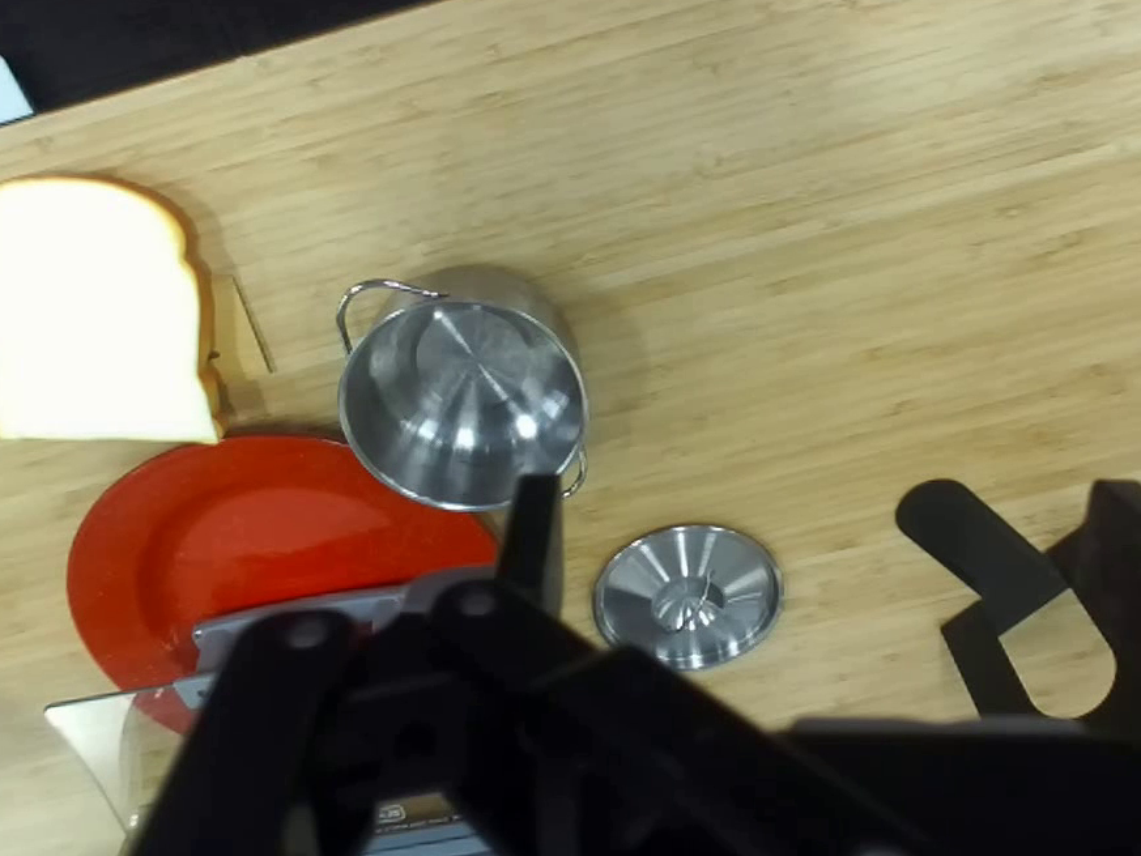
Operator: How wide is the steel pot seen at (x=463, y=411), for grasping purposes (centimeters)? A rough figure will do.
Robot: Around 12 centimeters
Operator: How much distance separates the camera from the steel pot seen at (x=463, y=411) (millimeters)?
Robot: Around 528 millimeters
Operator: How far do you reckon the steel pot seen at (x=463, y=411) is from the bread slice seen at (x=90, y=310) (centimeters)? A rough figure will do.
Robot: Around 19 centimeters
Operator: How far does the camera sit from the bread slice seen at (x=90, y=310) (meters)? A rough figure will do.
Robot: Around 0.47 meters
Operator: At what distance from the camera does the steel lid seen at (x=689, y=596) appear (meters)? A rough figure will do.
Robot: Around 0.62 meters
